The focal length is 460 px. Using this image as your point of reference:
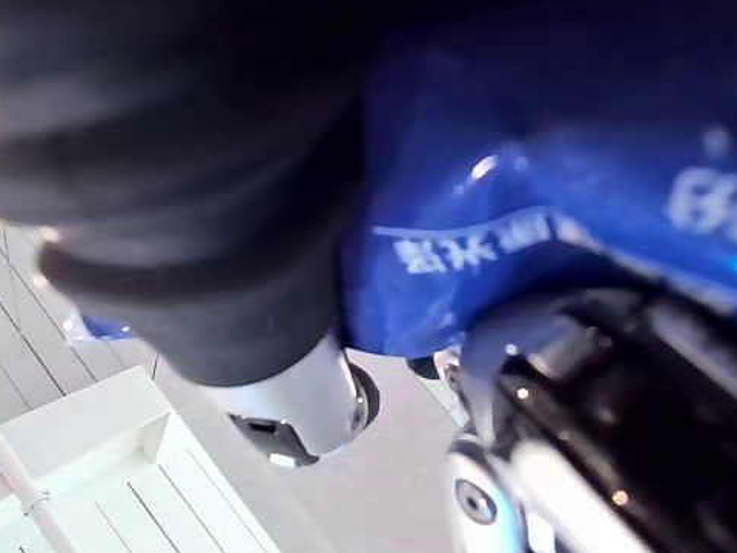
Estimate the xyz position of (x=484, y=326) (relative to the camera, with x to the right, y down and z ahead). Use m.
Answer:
(0.018, 0.008, 0.071)

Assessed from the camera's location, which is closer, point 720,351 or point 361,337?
point 720,351

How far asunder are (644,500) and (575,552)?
12 millimetres

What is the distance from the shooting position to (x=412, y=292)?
0.234ft

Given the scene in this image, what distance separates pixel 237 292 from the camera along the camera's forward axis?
64 mm

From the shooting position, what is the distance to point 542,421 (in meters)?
0.061

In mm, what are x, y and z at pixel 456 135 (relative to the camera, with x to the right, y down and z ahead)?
(11, -18, 62)

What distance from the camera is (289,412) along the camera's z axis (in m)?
0.091

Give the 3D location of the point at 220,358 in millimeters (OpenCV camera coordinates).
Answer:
(-24, 14, 76)

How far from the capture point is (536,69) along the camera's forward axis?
6.0 centimetres

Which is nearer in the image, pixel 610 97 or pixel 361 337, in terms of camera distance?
pixel 610 97

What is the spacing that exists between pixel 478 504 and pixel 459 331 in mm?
57

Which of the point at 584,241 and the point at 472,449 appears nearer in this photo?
the point at 584,241

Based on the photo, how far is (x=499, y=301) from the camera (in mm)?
70

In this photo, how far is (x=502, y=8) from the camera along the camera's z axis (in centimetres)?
6.4

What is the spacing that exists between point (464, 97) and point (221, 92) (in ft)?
0.098

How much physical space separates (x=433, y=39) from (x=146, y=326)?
0.187ft

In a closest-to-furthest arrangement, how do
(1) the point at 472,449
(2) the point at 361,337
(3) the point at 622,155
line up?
(3) the point at 622,155, (2) the point at 361,337, (1) the point at 472,449

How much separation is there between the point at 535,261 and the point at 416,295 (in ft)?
0.059

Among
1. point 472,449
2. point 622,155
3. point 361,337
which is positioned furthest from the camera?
point 472,449

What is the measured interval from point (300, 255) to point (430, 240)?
0.060 feet

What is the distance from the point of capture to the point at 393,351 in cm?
7.8

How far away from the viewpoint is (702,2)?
2.04 inches
